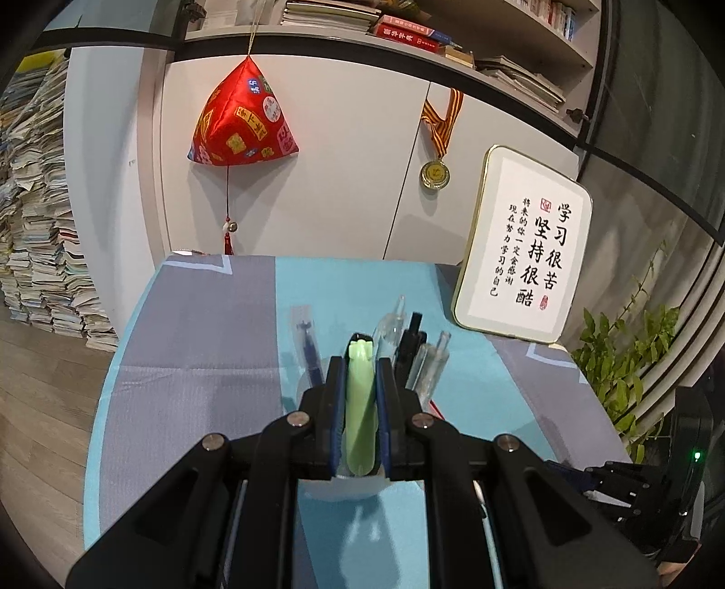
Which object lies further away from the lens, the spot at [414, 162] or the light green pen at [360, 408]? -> the spot at [414, 162]
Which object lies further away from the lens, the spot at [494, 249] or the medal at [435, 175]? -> the medal at [435, 175]
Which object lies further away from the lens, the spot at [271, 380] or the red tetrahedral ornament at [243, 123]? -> the red tetrahedral ornament at [243, 123]
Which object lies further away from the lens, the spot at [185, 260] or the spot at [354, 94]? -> the spot at [354, 94]
